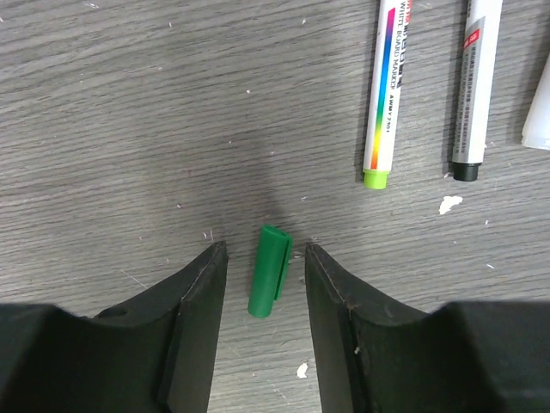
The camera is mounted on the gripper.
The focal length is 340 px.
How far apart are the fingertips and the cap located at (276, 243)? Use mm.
11 millimeters
